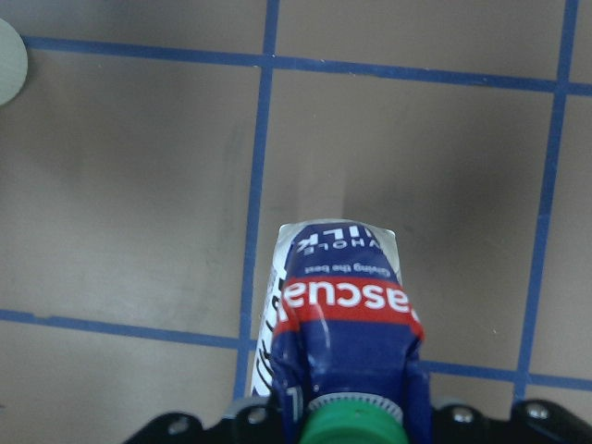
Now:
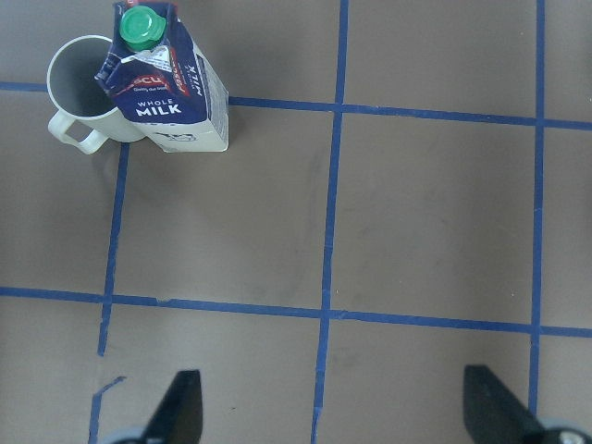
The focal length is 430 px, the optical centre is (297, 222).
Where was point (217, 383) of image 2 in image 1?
[110, 419]
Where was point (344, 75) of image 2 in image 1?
[277, 13]
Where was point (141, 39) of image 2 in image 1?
out of view
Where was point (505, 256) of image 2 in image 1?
[490, 279]
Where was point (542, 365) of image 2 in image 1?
hidden
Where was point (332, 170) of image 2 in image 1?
[257, 153]
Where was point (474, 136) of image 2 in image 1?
[462, 107]
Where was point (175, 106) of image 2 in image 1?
out of view
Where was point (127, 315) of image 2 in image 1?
out of view
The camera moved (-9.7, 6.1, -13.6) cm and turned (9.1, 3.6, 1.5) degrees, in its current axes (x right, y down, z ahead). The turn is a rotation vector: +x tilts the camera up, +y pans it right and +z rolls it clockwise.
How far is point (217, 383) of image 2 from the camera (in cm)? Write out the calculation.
Same point in image 1: (110, 419)
Lens distortion: small
Corrected for the turn = (110, 419) rotated by (-9.1, -3.6, -1.5) degrees = (64, 523)
Shift in x = 64 − 217 = -153 px
Pixels from centre = 64 − 297 = -233 px
Depth = (focal length × move right − pixels from centre × move ahead) ÷ shift = (430 × (-9.7) − (-233) × (-13.6)) ÷ (-153) = (-4171 − 3168.8) ÷ (-153) = -7339.8 ÷ (-153) = 48.0 cm
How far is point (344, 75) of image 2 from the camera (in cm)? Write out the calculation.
Same point in image 1: (277, 13)
Lens distortion: small
Corrected for the turn = (277, 13) rotated by (-9.1, -3.6, -1.5) degrees = (247, 92)
Shift in x = 247 − 344 = -97 px
Pixels from centre = 247 − 297 = -50 px
Depth = (focal length × move right − pixels from centre × move ahead) ÷ shift = (430 × (-9.7) − (-50) × (-13.6)) ÷ (-97) = (-4171 − 680) ÷ (-97) = -4851 ÷ (-97) = 50.0 cm
